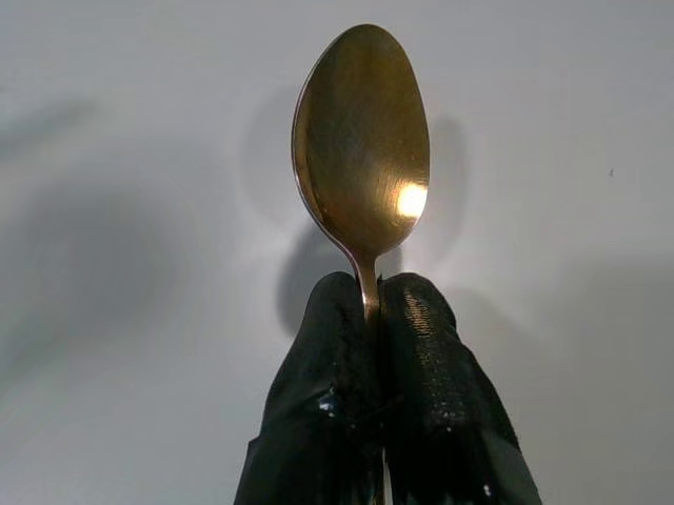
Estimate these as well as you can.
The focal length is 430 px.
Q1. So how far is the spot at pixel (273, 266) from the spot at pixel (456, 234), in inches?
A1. A string stretched from the spot at pixel (273, 266) to the spot at pixel (456, 234) would measure 2.7 in.

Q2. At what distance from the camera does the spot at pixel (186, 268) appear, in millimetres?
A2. The spot at pixel (186, 268) has a depth from the camera of 162 mm.

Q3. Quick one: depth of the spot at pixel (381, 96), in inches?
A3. The spot at pixel (381, 96) sits 4.6 in from the camera.

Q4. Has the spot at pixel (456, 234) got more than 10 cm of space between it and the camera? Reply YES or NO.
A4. YES.

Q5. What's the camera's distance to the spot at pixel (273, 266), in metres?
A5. From the lens, the spot at pixel (273, 266) is about 0.162 m away.

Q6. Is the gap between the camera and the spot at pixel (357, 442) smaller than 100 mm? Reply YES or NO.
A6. YES.

